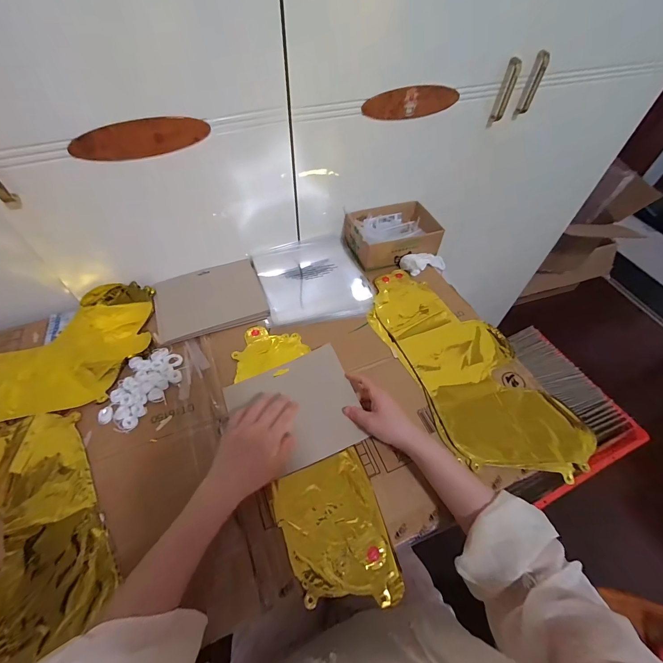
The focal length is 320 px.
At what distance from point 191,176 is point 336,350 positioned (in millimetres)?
420

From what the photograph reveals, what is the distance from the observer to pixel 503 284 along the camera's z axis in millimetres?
1423

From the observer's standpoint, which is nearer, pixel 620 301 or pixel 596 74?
pixel 596 74

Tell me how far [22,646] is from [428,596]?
50.9 centimetres

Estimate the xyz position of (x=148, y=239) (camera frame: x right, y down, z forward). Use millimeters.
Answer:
(-350, -175, 614)

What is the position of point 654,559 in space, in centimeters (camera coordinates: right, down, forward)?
(142.0, 100.5, 144.6)

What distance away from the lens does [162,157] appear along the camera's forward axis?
560 mm

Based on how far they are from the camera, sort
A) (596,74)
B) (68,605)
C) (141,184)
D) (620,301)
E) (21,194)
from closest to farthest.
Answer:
1. (68,605)
2. (21,194)
3. (141,184)
4. (596,74)
5. (620,301)

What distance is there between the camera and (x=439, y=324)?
613 mm

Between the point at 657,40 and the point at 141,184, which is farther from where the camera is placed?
the point at 657,40

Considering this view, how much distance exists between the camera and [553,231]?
3.898 feet

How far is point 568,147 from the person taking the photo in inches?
39.64

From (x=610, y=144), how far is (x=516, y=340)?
0.606 m

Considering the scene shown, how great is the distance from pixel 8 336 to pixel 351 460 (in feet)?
2.181

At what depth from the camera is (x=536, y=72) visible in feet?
2.071

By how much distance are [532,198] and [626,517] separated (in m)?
1.552

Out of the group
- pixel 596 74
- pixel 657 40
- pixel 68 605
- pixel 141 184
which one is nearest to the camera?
pixel 68 605

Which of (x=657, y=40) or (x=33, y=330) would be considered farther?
(x=657, y=40)

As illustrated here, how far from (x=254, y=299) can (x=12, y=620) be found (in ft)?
1.805

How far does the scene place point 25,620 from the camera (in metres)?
0.359

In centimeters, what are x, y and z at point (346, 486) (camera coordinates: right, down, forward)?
(2.1, 21.4, 44.9)

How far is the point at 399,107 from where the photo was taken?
59.2 cm

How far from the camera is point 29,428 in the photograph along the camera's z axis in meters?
0.476
